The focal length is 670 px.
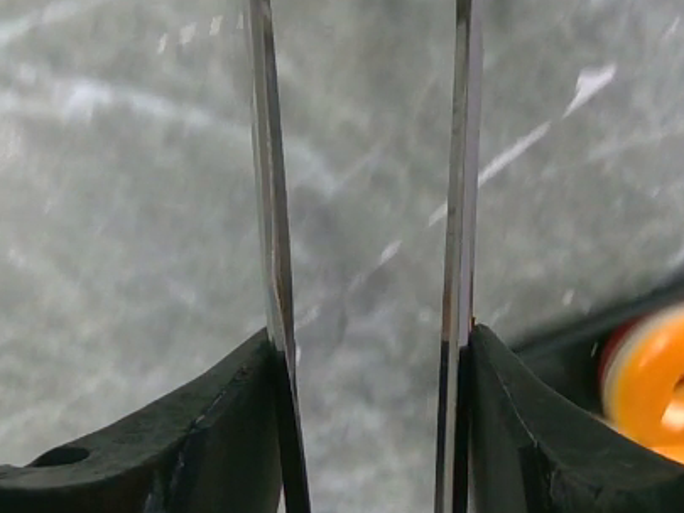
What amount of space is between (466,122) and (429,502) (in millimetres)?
172

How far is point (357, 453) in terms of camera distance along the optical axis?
287 mm

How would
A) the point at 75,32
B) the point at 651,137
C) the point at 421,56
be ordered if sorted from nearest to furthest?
the point at 75,32, the point at 421,56, the point at 651,137

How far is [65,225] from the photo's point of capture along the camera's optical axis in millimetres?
241

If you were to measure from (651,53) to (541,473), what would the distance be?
0.242 m

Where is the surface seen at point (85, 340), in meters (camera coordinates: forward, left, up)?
(0.254, 0.094, -0.031)

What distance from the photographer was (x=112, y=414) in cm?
26.3

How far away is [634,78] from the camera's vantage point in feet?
0.859

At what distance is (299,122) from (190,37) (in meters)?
0.047

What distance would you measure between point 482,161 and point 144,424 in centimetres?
19.7

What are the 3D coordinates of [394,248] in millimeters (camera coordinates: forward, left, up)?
(265, -21, 3)

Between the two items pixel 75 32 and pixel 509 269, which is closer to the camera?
pixel 75 32

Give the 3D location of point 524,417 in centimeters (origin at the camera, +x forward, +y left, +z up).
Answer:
(8.8, -2.5, -2.2)

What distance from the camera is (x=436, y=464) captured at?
29.6 centimetres

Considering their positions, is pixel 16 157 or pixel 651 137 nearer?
pixel 16 157

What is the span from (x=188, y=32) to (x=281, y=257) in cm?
8.6

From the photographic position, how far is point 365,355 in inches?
10.84

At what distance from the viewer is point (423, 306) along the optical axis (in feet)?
0.898

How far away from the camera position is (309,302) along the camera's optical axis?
0.265 m

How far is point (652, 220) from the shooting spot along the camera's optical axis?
28.1cm

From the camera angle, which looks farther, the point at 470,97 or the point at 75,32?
the point at 470,97

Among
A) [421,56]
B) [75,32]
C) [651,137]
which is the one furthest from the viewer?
[651,137]

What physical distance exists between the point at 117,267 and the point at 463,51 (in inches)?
5.91
